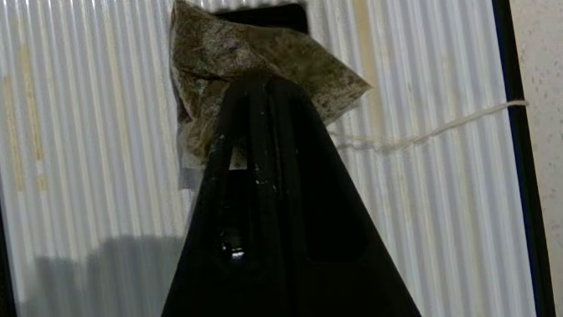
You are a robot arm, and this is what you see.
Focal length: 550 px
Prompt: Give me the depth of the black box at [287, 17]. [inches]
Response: 5.3 in.

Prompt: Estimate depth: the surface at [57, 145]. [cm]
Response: 12.5 cm.

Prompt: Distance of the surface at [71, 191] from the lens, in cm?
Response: 12.6 cm.

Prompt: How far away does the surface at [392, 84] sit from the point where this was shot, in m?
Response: 0.139 m.

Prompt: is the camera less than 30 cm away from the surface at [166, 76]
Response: Yes.

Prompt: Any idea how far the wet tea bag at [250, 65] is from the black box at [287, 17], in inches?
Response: 0.7 in.

